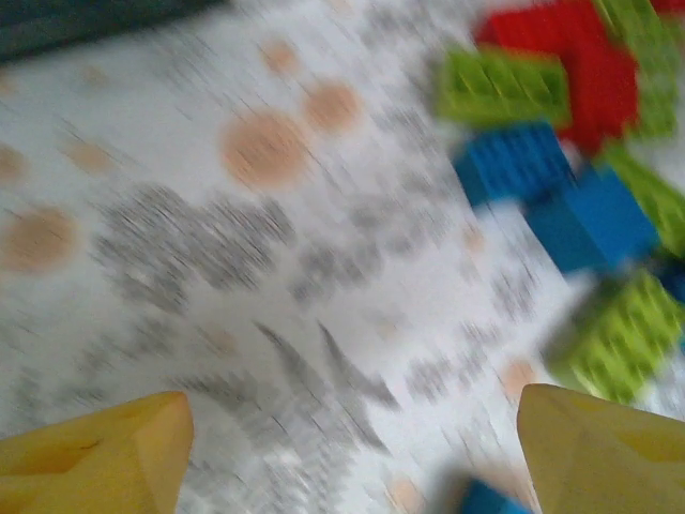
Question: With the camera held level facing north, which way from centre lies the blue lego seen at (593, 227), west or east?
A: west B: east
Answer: B: east

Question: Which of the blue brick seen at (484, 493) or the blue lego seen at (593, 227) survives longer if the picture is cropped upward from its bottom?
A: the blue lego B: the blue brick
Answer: A: the blue lego

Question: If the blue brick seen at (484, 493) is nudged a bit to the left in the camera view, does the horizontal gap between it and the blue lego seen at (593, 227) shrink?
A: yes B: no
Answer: B: no

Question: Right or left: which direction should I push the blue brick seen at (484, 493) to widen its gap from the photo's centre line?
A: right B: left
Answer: A: right

